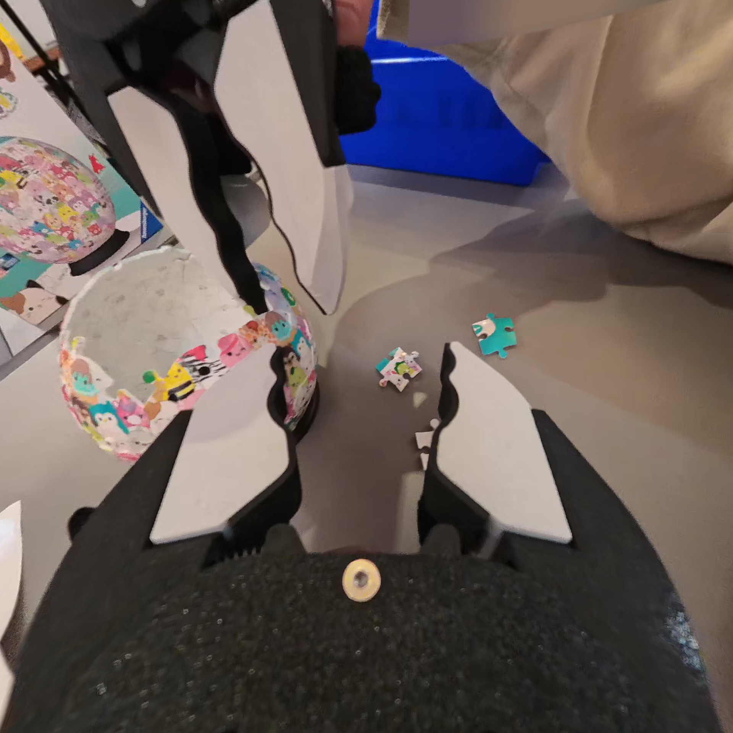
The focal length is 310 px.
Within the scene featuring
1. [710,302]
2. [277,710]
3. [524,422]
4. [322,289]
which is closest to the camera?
[277,710]

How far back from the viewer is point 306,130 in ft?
0.305

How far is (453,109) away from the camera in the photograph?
277 millimetres

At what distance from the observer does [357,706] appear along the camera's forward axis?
1.48 inches

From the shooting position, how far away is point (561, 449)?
0.251 ft

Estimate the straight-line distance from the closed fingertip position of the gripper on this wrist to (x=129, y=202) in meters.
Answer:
0.419

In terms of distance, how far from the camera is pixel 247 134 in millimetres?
98

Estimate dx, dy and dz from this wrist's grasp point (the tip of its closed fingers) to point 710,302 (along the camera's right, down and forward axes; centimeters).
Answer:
(23.4, -3.3, 6.5)

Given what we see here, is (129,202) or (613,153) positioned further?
(129,202)

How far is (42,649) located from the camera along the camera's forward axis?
0.148ft

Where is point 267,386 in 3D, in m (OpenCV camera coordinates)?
(-0.031, 0.006, 0.097)

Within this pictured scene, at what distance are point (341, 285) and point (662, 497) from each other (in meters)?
0.199

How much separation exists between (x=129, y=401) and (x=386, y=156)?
14.48 inches

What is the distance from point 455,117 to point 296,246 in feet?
0.887

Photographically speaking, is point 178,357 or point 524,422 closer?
point 524,422

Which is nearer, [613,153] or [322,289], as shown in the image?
[322,289]

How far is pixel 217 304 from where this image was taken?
140 millimetres

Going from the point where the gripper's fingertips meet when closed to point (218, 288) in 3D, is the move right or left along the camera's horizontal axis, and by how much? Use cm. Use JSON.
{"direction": "left", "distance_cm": 6.8}

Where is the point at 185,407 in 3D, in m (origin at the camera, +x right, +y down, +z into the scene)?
(-0.074, 0.017, 0.125)

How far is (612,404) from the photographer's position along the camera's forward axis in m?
0.190

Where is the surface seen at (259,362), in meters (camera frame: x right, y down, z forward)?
(-0.038, -0.002, 0.109)

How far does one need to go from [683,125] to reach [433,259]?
16.3 cm

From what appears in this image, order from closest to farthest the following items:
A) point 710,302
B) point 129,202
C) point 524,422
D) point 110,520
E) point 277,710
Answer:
point 277,710, point 110,520, point 524,422, point 710,302, point 129,202

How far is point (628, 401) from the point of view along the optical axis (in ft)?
0.620

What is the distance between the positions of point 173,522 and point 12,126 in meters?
0.446

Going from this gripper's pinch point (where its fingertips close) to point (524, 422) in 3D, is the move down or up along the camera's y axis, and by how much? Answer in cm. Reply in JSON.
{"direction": "down", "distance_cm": 2.5}

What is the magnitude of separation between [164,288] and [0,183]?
12.89 inches
